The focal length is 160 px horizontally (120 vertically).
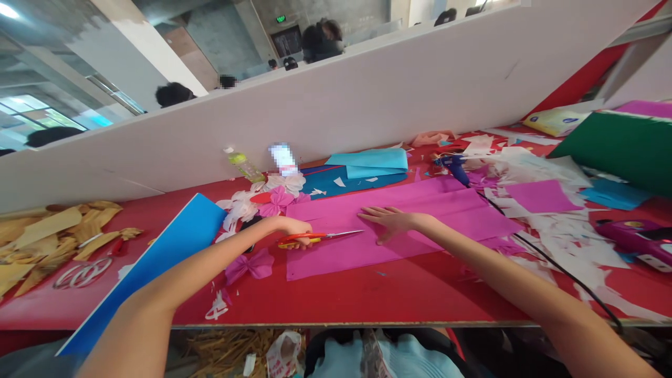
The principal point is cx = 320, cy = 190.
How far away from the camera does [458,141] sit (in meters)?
0.588

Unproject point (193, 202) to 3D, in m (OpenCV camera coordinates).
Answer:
(-0.361, 0.045, 0.468)

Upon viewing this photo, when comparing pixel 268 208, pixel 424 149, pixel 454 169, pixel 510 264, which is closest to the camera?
pixel 510 264

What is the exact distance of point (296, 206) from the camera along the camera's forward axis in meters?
0.537

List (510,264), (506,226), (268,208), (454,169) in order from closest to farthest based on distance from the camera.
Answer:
(510,264), (506,226), (454,169), (268,208)

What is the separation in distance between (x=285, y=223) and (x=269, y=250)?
17.4 cm

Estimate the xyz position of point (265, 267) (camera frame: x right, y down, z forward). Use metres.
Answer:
(-0.135, 0.249, 0.404)

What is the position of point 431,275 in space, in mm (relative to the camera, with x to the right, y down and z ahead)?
(204, 206, 303)

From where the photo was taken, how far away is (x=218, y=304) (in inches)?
14.53

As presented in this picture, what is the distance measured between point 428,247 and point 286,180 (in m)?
0.491

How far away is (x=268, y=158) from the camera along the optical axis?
65.7cm

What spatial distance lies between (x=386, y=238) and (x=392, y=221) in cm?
5.5

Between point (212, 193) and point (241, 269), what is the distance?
1.739 ft

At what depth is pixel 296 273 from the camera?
0.372 meters

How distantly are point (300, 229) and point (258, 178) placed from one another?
0.449 metres

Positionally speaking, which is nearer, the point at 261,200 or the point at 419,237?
the point at 419,237

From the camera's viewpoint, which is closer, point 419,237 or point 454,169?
point 419,237

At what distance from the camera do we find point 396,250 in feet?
1.161

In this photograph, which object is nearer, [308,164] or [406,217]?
[406,217]

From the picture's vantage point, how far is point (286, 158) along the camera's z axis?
2.005 ft

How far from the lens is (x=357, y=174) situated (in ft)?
1.860

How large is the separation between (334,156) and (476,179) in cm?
43.9

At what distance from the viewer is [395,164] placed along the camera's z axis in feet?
1.771
